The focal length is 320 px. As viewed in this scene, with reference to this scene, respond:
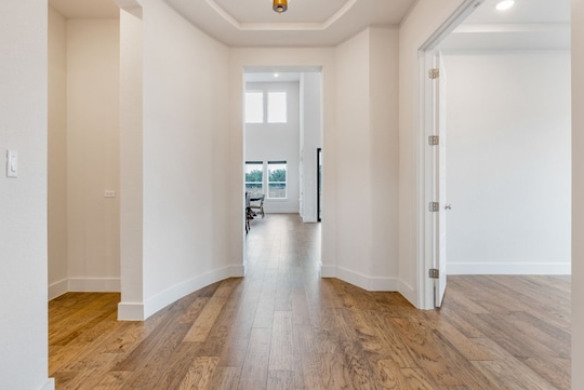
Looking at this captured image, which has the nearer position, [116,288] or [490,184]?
[116,288]

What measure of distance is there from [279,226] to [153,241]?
5.75 meters

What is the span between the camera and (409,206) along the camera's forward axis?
10.2 ft

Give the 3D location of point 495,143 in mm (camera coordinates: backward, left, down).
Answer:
(-3936, -2474, -636)

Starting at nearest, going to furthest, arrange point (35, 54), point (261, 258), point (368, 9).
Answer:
point (35, 54)
point (368, 9)
point (261, 258)

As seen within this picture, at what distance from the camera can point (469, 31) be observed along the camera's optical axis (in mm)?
3442

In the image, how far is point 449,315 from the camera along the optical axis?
8.98ft

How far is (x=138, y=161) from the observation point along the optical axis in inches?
99.7

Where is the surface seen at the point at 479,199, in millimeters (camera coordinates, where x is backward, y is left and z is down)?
(-3951, -2277, 48)

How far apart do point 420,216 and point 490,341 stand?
3.42ft

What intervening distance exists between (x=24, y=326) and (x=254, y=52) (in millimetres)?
3405

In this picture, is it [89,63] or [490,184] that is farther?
[490,184]

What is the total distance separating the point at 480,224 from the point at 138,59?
4.11m

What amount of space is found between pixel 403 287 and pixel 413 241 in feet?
1.72

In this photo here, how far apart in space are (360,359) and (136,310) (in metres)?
1.78

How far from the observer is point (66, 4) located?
113 inches

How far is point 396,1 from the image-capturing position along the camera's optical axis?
2860 millimetres

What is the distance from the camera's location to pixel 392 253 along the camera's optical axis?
3.40 m

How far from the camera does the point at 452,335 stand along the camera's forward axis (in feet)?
7.82

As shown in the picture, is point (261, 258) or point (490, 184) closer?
point (490, 184)

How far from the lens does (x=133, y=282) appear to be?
2566mm

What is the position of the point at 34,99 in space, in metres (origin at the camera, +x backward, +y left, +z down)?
(-1.39, 1.19, -0.44)

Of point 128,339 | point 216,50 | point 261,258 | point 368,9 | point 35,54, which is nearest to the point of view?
point 35,54
